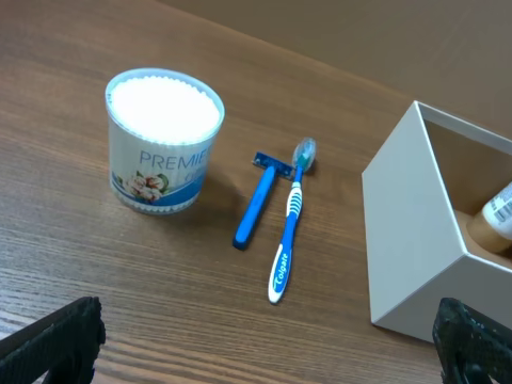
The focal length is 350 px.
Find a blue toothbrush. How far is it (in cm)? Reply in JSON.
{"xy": [306, 149], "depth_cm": 36.2}
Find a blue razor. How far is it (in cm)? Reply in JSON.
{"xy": [277, 169], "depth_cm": 34.9}
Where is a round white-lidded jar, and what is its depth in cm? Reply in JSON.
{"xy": [164, 107], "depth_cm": 24.0}
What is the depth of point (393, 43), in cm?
55.7
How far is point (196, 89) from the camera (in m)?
0.264
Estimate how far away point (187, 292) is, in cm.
23.8
